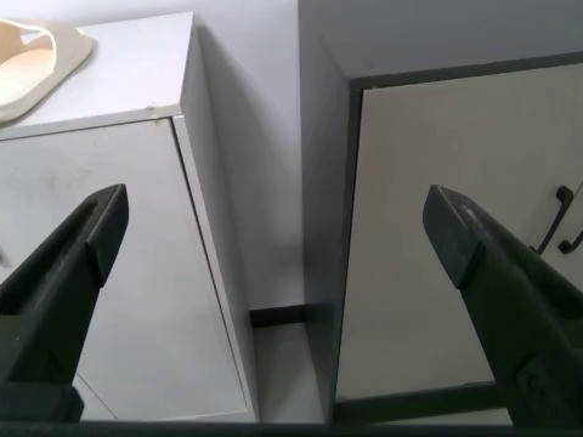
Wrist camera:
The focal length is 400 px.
Q1. Range to pixel (x=269, y=103), in cm?
A1. about 72.5 cm

Q2. how far is it pixel (x=269, y=103) to pixel (x=289, y=28)
(in cm)
A2. about 13.3 cm

Q3. What's the straight distance from pixel (x=106, y=22) over to pixel (x=235, y=72), in cm?
A3. about 21.4 cm

